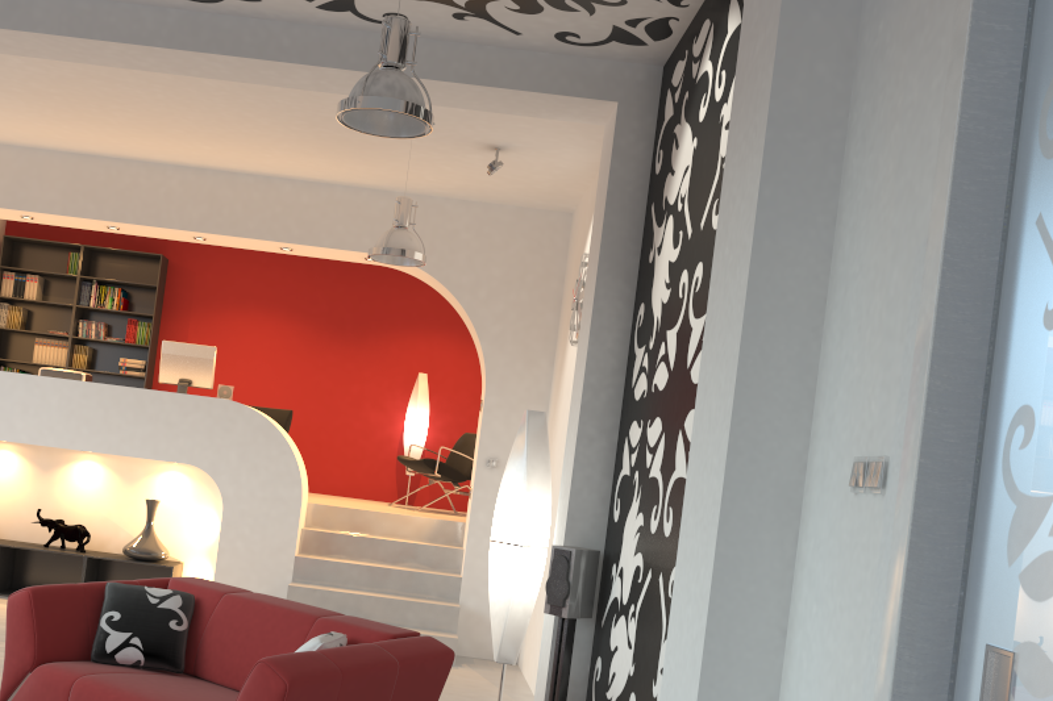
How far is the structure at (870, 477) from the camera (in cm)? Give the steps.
Edges: (849, 475), (887, 475)
Actual size ~ 7.9 cm
Apparent size = 887 - 849 = 38 px
Focal length ~ 1170 px
Distance = focal length * actual size / apparent size = 1170 * 7.9 / 38 = 243.2 cm
